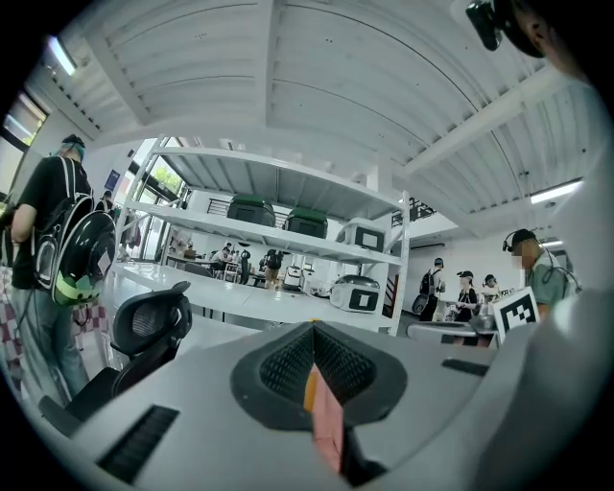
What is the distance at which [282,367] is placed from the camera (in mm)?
66

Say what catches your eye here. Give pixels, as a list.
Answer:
- cushion (309, 387)

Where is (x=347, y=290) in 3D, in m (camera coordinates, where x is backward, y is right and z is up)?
(-0.949, 0.263, -0.297)

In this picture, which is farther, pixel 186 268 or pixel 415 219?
pixel 415 219

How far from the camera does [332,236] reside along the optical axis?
5188 millimetres

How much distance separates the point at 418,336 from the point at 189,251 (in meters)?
3.28

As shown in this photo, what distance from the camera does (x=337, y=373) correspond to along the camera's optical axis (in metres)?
0.07

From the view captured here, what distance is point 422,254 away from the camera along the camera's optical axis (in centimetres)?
371.2

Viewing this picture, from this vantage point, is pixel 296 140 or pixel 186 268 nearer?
pixel 186 268

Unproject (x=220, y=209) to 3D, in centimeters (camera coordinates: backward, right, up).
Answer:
(-575.1, -396.1, 166.3)

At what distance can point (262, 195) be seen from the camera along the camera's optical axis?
48.61 inches

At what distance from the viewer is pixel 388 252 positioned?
108.9cm

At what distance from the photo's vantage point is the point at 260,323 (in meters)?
1.98

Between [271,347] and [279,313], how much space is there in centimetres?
69.6

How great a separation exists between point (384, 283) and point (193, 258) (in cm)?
323.3

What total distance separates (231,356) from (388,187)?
1.83 meters

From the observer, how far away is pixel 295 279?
18.382ft

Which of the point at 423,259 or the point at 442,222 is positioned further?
the point at 423,259
